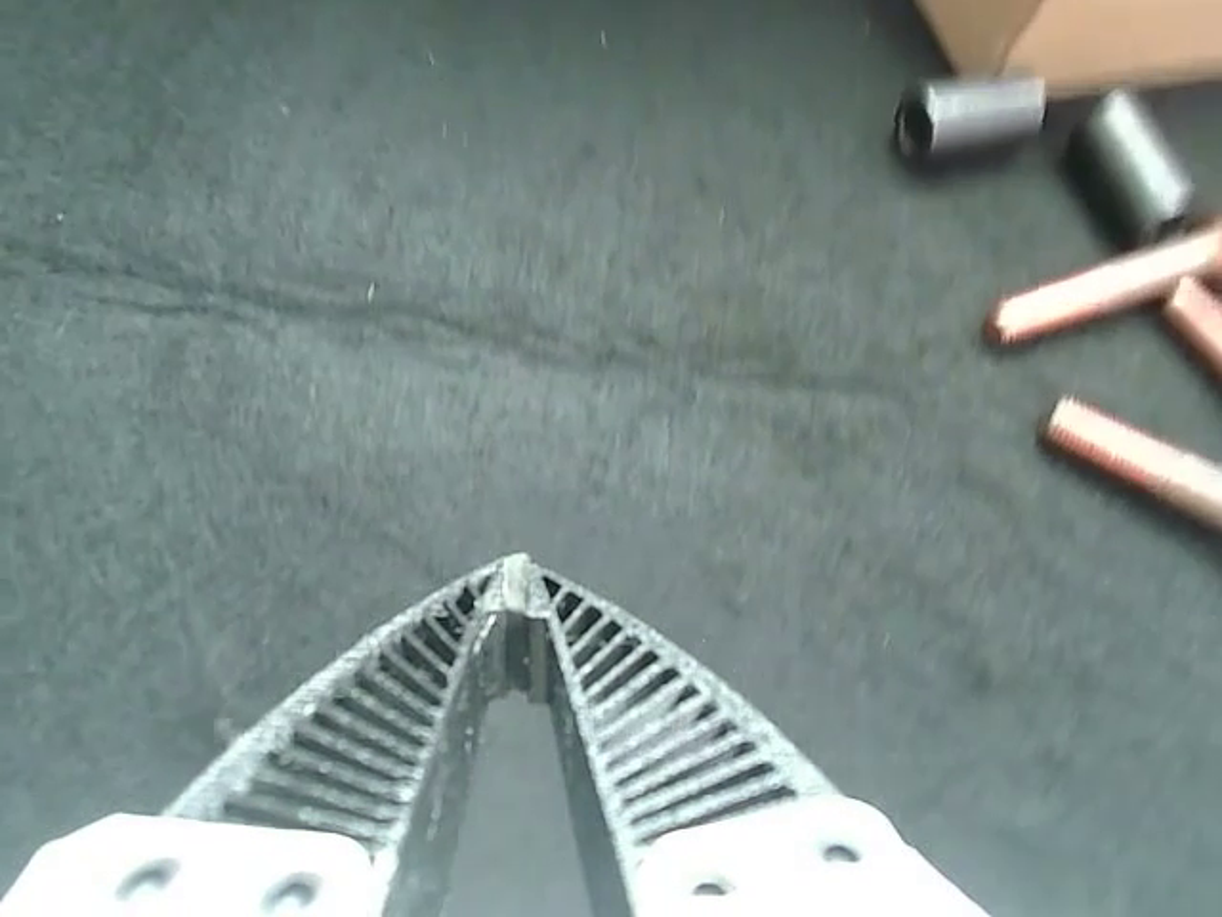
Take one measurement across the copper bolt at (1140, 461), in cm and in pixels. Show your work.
Real span ≈ 1.0 cm
Edge pixels: (1131, 481), (1152, 439)
Span in pixels = √((1152 − 1131)² + (481 − 439)²) = 47 px
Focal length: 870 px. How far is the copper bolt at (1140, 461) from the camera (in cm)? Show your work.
Distance = focal length × real span / span in pixels = 870 × 1.0 / 47 = 18.5 cm
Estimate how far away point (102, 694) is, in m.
0.149
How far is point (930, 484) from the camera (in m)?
0.185
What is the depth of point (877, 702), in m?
0.165
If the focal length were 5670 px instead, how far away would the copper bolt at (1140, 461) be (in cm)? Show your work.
Distance = focal length × real span / span in pixels = 5670 × 1.0 / 47 = 120.6 cm
